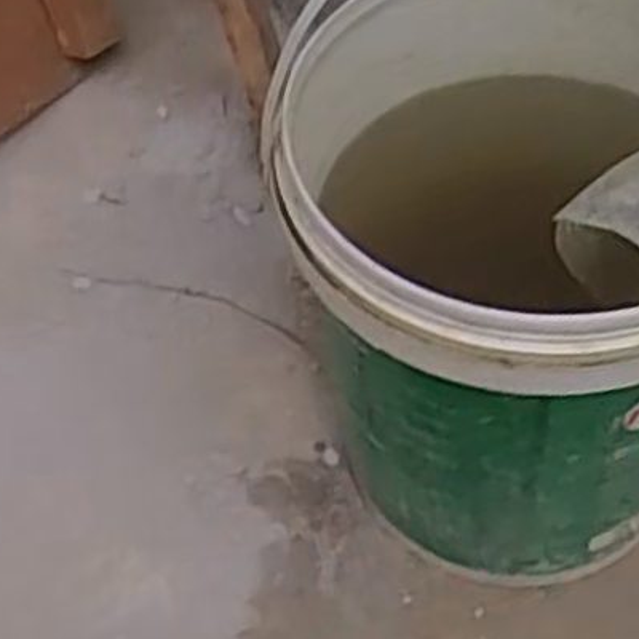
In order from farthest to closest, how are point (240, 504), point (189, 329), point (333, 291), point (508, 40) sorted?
point (189, 329), point (240, 504), point (508, 40), point (333, 291)

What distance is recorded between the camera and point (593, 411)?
2.123ft

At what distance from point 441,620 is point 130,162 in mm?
557

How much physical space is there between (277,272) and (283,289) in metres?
0.02

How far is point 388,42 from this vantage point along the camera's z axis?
29.86 inches

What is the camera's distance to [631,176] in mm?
675

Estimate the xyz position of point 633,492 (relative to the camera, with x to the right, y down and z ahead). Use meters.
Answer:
(0.205, 0.113, 0.754)

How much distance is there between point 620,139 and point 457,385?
21.5 cm

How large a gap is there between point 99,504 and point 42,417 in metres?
0.10

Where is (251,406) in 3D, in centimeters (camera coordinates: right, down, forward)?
(-5.6, 7.1, 96.7)

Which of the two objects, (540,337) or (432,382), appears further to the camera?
(432,382)

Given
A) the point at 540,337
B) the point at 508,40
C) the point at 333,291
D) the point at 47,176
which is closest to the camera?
the point at 540,337

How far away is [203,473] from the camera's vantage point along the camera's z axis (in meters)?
0.94

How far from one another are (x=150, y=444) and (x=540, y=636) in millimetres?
343

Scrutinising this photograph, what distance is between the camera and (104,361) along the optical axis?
101.4 centimetres

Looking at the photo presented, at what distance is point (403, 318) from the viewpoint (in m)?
0.60

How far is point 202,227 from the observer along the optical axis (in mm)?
1086

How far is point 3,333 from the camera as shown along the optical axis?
1.05 meters

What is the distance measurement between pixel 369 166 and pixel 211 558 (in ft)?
1.09

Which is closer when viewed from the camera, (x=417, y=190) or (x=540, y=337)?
(x=540, y=337)

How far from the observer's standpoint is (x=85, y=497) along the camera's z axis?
3.081ft

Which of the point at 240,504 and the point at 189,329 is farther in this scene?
the point at 189,329

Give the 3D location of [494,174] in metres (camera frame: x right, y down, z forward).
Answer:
(0.116, -0.096, 0.758)
